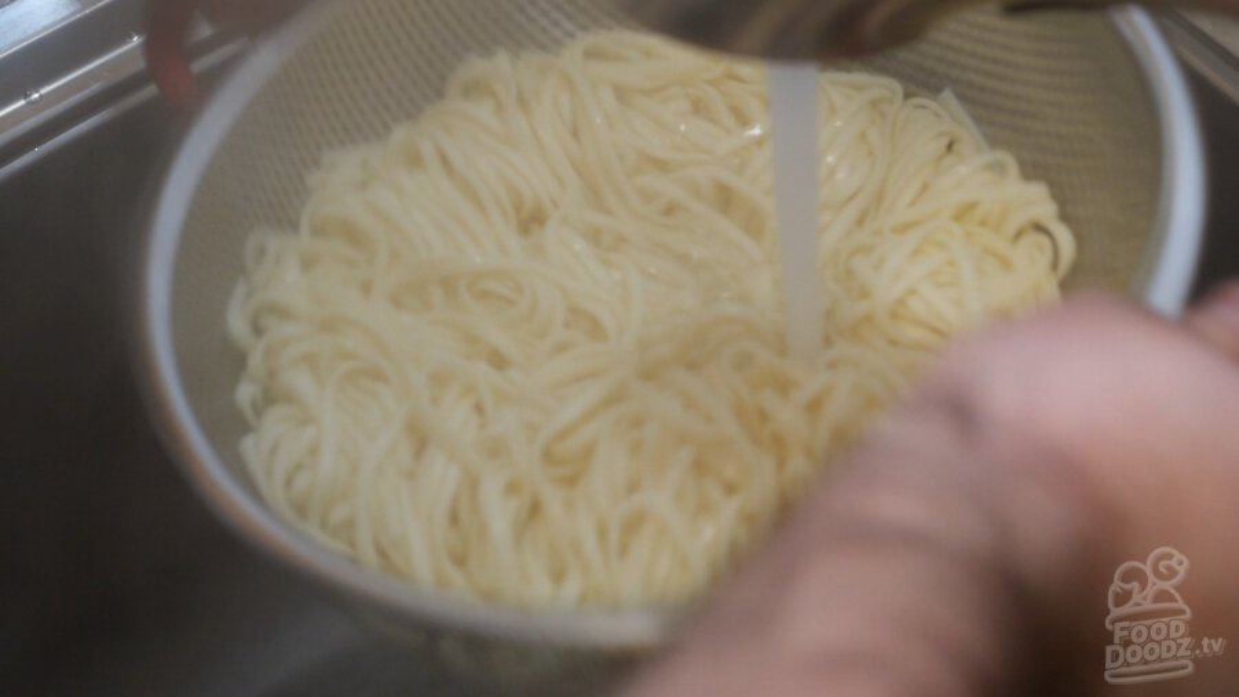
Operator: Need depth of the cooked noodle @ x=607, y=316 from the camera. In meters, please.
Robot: Roughly 0.344 meters.
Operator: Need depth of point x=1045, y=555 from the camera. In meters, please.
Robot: Roughly 0.216 meters.
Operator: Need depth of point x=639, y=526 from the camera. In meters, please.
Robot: Roughly 0.310 meters.
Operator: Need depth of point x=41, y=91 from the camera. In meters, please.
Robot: Roughly 0.364 meters.
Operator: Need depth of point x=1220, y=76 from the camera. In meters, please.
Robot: Roughly 0.356 meters.
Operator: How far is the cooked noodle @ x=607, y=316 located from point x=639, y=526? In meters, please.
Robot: Roughly 0.054 meters.
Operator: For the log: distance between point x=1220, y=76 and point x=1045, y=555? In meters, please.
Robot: Roughly 0.183 meters.
